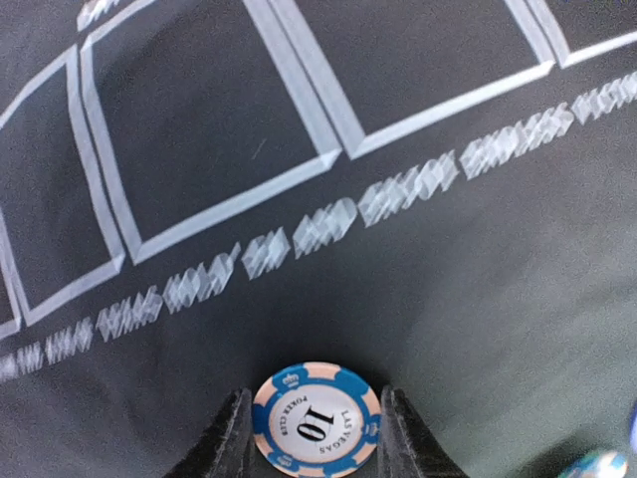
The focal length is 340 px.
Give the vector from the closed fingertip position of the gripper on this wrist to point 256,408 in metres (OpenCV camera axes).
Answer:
(-0.017, -0.003, -0.007)

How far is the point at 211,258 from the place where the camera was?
0.097m

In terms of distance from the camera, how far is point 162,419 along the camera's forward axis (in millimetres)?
101

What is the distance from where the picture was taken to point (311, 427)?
86mm

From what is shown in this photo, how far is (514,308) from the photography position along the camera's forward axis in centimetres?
8.7

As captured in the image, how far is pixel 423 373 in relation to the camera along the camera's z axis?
0.091 meters

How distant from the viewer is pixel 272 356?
3.78 inches

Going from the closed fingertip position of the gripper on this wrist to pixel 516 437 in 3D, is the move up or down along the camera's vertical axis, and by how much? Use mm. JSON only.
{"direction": "down", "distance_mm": 17}

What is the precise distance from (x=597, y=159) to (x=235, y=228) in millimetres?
116

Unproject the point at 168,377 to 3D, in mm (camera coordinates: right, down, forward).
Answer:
(-49, 48, 100)

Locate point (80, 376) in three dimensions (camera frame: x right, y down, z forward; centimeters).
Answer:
(-9.5, 5.7, 10.5)

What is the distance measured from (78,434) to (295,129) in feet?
0.513

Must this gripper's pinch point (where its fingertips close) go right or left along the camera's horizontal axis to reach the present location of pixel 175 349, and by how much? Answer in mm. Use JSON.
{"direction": "left", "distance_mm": 46}

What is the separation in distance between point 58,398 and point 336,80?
0.169m

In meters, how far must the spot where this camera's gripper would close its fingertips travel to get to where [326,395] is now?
0.010

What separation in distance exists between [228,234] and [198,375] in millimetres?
47

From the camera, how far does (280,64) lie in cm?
9.3

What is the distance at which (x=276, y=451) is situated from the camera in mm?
86

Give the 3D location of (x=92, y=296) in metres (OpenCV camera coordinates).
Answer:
(-0.080, 0.022, 0.103)

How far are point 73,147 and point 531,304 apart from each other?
166 millimetres

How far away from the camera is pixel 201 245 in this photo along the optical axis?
0.097 m

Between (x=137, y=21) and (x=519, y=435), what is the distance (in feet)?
0.664
